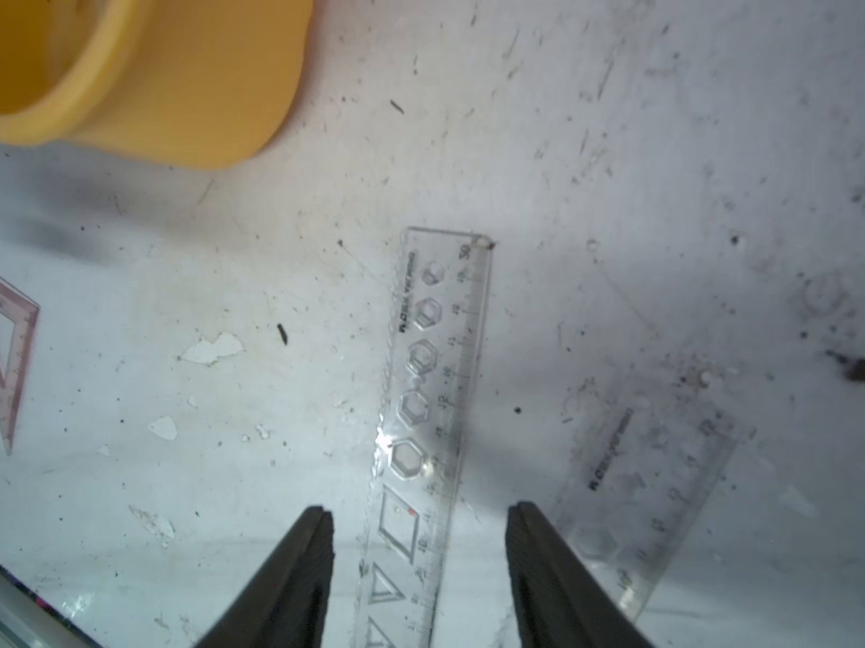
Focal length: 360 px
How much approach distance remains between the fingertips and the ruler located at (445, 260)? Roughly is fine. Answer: 0.06 m.
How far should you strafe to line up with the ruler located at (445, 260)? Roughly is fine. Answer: Right: 0.01 m.
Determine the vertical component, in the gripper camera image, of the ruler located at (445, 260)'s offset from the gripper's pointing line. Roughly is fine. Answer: Up: 0.05 m.
